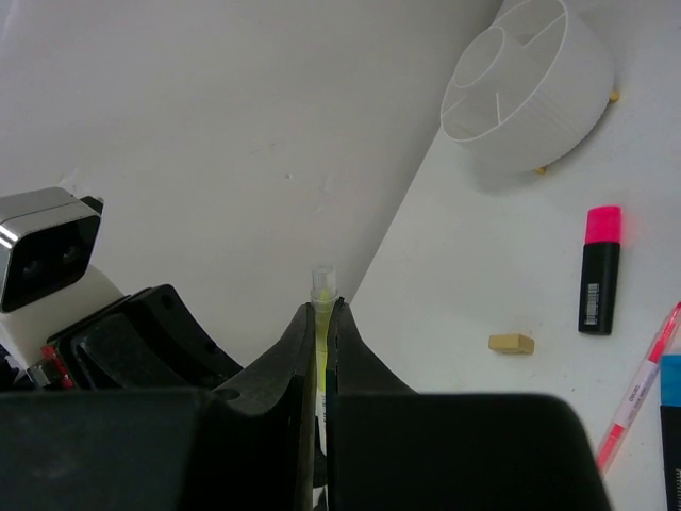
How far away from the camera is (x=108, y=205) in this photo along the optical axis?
1.871 feet

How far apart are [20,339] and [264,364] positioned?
13.6cm

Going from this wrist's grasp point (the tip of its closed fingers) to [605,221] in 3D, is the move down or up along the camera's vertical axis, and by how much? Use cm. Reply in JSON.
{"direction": "up", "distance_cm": 4.8}

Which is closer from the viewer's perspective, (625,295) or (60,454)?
(60,454)

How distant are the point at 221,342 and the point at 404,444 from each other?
68.2 cm

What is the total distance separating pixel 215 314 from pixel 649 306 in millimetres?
553

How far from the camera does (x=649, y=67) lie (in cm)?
36.8

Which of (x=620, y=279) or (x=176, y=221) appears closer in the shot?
(x=620, y=279)

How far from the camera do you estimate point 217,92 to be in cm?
57.0

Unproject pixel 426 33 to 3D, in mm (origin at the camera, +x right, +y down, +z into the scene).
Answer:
(126, -338, 628)

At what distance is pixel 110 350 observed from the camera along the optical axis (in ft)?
0.565

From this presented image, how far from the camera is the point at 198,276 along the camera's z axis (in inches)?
24.86

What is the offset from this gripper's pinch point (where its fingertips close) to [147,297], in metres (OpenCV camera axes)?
(-0.089, 0.000, 0.053)

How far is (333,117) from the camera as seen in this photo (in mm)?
625

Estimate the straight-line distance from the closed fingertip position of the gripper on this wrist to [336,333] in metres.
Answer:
0.039

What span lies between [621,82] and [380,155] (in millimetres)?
339

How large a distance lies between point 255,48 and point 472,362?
0.486 metres

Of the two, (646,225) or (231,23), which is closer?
(646,225)

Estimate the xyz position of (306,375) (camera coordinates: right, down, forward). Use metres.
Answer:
(-0.007, 0.024, 0.085)

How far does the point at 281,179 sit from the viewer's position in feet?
2.059

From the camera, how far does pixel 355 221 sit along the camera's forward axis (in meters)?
0.678

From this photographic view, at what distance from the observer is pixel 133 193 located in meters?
0.575

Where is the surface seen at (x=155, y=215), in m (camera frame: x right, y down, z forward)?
(-0.263, -0.060, 0.591)

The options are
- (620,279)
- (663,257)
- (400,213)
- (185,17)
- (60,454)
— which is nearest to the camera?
(60,454)

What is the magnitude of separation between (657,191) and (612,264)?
2.67 inches

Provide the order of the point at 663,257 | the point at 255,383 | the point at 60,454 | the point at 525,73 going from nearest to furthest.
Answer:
the point at 60,454, the point at 255,383, the point at 663,257, the point at 525,73

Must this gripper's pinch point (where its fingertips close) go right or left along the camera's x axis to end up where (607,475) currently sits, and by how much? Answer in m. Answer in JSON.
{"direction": "right", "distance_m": 0.185}
